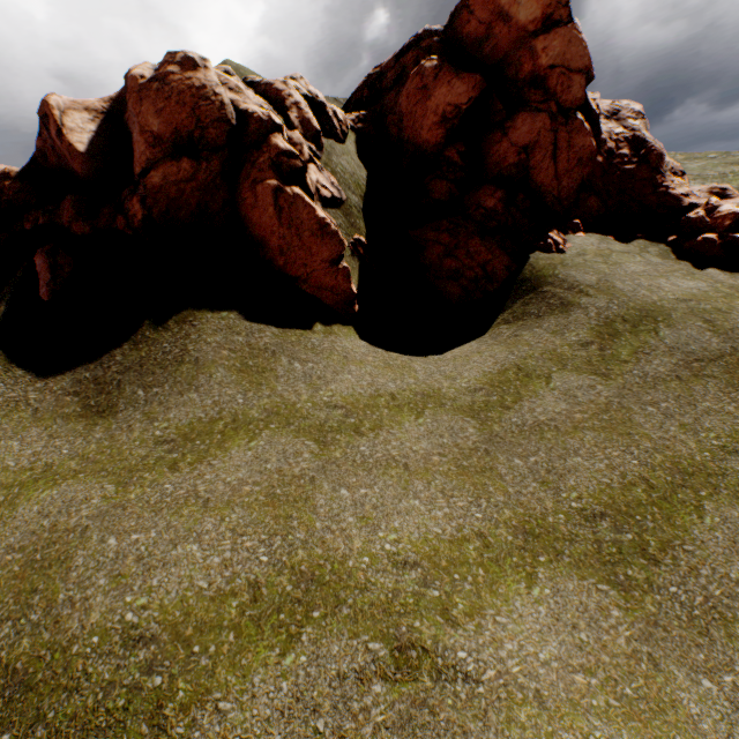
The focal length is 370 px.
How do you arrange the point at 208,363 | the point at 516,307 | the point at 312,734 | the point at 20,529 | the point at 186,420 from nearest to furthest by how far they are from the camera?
the point at 312,734, the point at 20,529, the point at 186,420, the point at 208,363, the point at 516,307

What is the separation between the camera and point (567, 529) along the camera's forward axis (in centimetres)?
548

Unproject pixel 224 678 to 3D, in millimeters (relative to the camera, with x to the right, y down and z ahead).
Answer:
(-1458, 3109, 3719)

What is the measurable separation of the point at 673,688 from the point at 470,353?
22.0 ft

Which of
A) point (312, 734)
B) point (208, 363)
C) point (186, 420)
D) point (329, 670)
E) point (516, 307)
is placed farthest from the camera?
point (516, 307)

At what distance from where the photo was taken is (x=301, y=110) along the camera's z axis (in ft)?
36.4

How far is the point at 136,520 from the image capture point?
198 inches

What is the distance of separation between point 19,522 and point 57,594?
1.64 metres

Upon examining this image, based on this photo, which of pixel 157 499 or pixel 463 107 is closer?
pixel 157 499

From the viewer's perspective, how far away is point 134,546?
470 centimetres

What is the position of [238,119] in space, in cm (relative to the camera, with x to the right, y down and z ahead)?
(-311, -593, 876)

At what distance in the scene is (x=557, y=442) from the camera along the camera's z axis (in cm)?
668

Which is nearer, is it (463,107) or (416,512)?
(416,512)

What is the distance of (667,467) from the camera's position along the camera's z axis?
6184 mm

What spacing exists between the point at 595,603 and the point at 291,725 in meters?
3.81

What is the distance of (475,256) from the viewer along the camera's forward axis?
11.4m

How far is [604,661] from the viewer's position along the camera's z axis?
4.17 metres

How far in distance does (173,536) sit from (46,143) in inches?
455

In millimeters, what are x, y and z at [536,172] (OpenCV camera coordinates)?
(5609, -6619, 12422)

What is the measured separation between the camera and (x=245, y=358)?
7.82m

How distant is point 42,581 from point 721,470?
32.5ft

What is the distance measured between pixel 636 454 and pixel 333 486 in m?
5.25

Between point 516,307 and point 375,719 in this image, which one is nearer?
point 375,719
